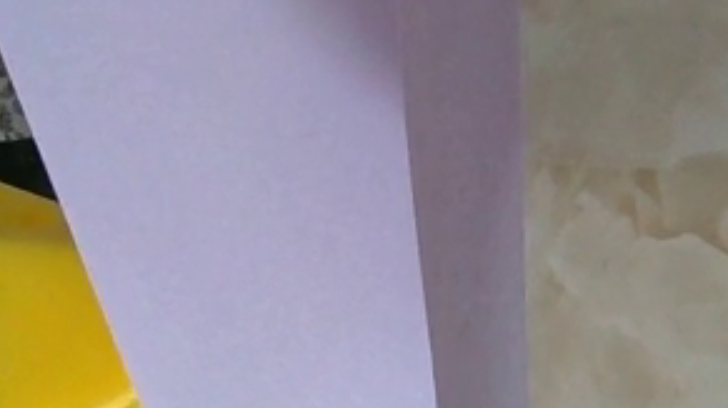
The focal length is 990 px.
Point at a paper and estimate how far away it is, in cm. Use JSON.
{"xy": [258, 33], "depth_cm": 11.2}
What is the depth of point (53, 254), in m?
0.134
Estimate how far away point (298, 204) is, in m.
0.115
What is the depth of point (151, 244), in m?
0.123
